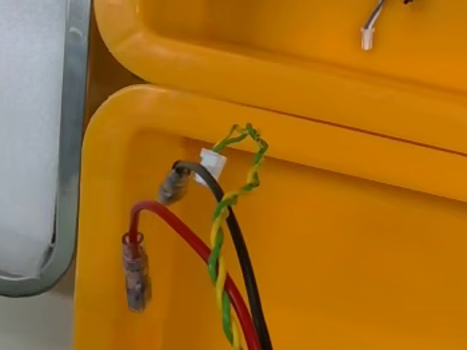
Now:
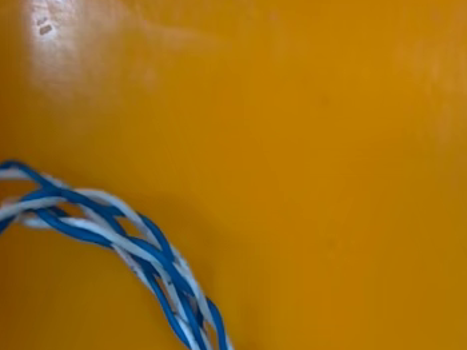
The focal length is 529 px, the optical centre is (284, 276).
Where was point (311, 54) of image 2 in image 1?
out of view
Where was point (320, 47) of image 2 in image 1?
out of view
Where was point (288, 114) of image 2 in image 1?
out of view
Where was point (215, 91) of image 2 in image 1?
out of view
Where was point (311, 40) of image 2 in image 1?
out of view
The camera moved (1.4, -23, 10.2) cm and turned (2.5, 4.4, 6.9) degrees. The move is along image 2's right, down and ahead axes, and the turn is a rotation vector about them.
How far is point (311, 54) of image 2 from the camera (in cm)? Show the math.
In image 1: out of view, so can't triangulate
Depth by eye ≈ 7.6 cm
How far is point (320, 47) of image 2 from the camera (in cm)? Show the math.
In image 1: out of view, so can't triangulate
Depth by eye ≈ 7.5 cm
